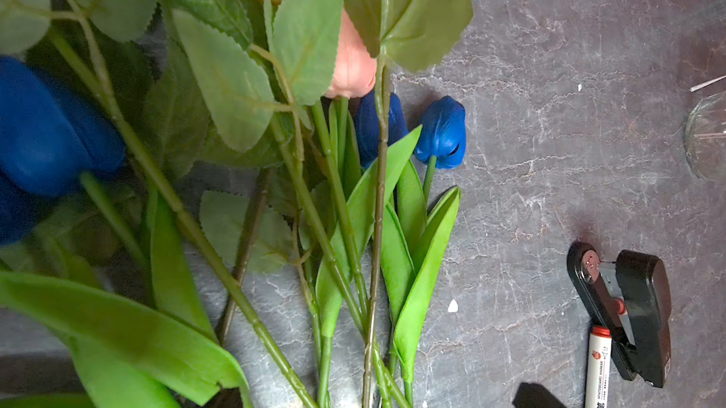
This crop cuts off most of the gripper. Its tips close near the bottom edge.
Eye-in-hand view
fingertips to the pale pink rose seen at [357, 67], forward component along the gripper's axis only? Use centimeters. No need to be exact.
12 centimeters
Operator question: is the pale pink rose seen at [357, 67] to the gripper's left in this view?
Yep
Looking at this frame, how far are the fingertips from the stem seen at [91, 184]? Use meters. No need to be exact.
0.13 meters
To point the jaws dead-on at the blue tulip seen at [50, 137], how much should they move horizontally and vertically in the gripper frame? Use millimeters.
Left: 104 millimeters, then up: 65 millimeters
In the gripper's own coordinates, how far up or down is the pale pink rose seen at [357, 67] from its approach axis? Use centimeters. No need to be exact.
Up: 8 centimeters
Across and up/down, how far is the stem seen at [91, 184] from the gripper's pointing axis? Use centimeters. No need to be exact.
Left: 11 centimeters, then up: 5 centimeters
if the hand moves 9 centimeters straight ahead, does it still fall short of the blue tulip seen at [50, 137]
Nope
